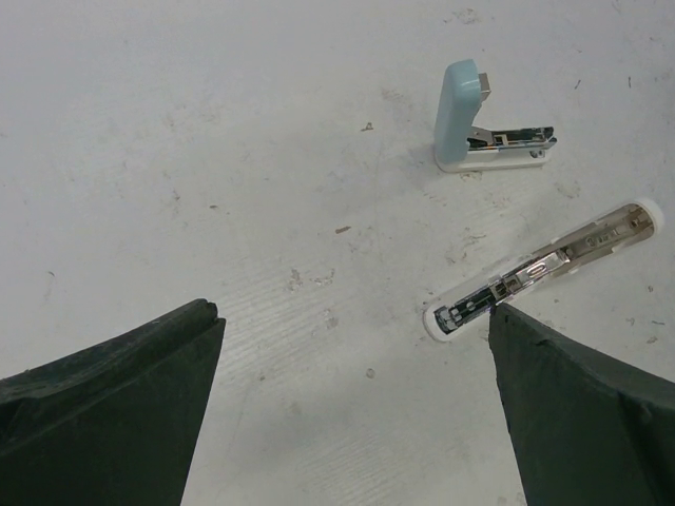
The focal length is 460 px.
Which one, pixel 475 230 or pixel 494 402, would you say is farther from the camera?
pixel 475 230

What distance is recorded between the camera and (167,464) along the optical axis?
0.369ft

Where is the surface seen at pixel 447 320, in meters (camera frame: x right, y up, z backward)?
(0.082, -0.051, -0.335)

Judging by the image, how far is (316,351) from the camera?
0.330 metres

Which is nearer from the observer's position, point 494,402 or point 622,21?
point 494,402

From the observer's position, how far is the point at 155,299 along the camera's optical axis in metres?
0.324

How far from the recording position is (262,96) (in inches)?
14.77

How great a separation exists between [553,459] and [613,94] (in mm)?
448

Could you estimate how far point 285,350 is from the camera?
0.327 metres

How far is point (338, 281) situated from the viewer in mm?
344

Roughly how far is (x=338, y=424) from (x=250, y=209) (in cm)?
16.9

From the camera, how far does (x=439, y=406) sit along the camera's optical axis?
0.331 meters

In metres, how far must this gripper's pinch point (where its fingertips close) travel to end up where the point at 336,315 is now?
0.191

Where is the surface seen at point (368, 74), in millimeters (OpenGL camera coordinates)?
(27, 154, -394)

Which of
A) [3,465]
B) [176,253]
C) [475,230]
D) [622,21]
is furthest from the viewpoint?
[622,21]

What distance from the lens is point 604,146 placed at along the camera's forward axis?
0.410 meters

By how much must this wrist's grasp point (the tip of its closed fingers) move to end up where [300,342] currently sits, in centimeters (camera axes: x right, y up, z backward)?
(-3.1, -4.5, -18.1)

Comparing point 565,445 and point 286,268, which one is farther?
point 286,268

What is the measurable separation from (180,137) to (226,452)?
0.758 ft

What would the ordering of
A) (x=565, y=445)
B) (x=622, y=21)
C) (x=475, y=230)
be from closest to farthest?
(x=565, y=445)
(x=475, y=230)
(x=622, y=21)

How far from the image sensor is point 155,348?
10.6cm

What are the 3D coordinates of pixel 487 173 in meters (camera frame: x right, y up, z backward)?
(0.130, 0.069, -0.386)

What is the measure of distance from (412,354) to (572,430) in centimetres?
25.7

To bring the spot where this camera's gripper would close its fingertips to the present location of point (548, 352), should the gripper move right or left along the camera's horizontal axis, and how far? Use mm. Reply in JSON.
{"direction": "right", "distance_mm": 41}

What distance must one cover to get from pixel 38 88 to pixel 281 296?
0.782 feet

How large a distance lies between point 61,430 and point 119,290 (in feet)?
0.882

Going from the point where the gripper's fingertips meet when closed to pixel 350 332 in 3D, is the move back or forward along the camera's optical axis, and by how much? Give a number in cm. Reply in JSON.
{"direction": "forward", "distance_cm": 18.7}
